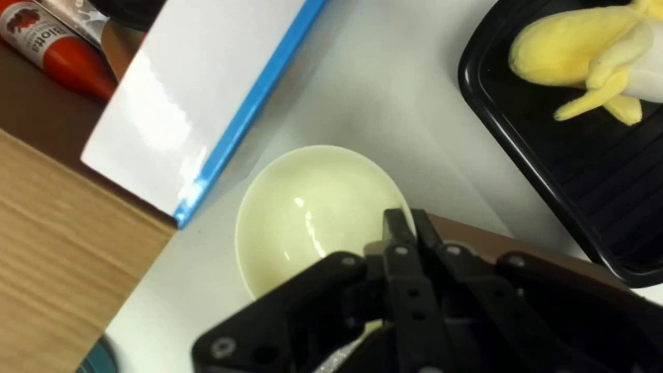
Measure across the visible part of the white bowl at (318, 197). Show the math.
Physical size ~ 7.8 cm
Edge pixels: (235, 240), (389, 177)
Apparent size = sqrt((389 - 235)**2 + (240 - 177)**2) = 166 px
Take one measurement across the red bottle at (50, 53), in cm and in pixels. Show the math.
Physical size ~ 3.0 cm
Edge pixels: (40, 67), (70, 30)
Apparent size = sqrt((70 - 40)**2 + (67 - 30)**2) = 48 px
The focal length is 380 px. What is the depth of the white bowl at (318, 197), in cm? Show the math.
Distance from the camera = focal length * physical size / apparent size = 380 * 7.8 / 166 = 17.9 cm
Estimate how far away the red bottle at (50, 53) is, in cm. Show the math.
Distance from the camera = focal length * physical size / apparent size = 380 * 3.0 / 48 = 23.8 cm
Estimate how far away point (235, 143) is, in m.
0.152
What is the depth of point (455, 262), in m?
0.121
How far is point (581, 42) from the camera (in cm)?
24.6
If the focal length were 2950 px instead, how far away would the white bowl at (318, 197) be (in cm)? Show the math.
Distance from the camera = focal length * physical size / apparent size = 2950 * 7.8 / 166 = 138.6 cm
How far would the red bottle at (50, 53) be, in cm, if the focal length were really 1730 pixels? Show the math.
Distance from the camera = focal length * physical size / apparent size = 1730 * 3.0 / 48 = 108.1 cm
